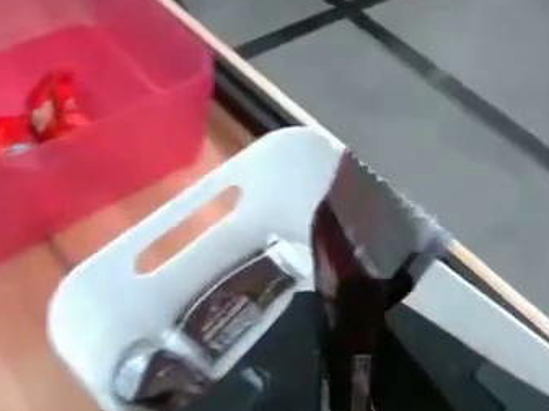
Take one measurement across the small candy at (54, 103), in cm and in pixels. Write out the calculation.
Real span: about 2.9 cm
Opposite edges: (28, 113), (75, 97)
Span in pixels = sqrt((75 - 28)^2 + (113 - 97)^2) = 50 px
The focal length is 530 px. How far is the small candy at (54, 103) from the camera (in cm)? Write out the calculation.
Distance = focal length * real span / span in pixels = 530 * 2.9 / 50 = 30.7 cm
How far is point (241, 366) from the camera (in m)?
0.072
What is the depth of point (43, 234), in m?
0.281
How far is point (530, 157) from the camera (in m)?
1.533
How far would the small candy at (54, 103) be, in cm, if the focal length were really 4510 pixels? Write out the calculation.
Distance = focal length * real span / span in pixels = 4510 * 2.9 / 50 = 261.6 cm
